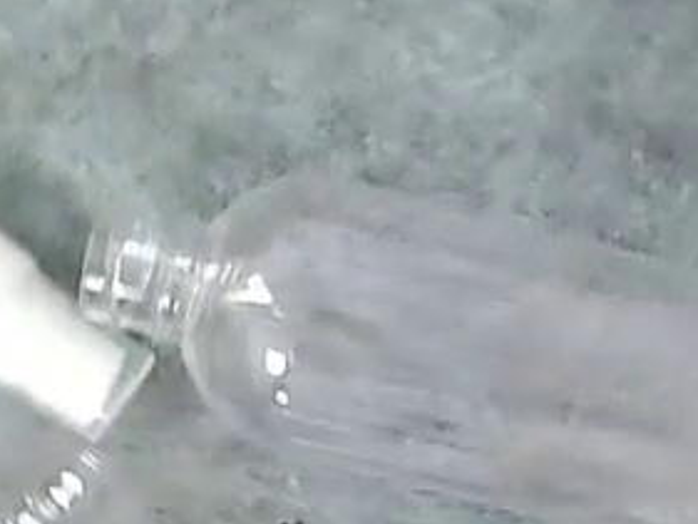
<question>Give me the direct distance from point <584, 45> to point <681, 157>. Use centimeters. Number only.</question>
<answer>2.3</answer>
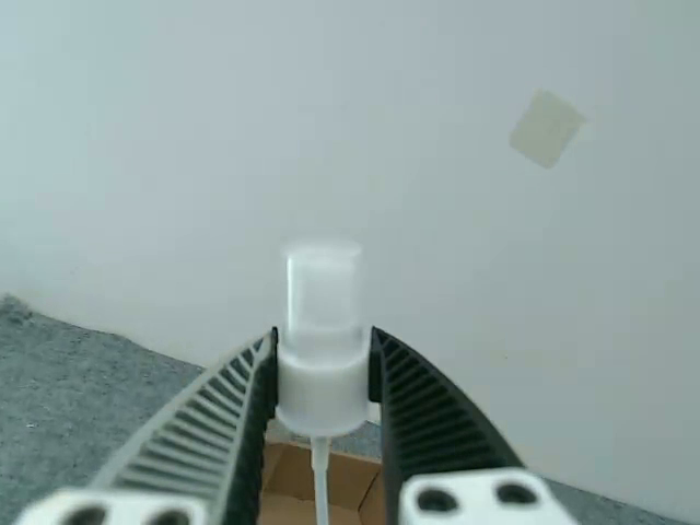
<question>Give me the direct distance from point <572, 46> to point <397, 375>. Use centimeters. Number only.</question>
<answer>47.2</answer>
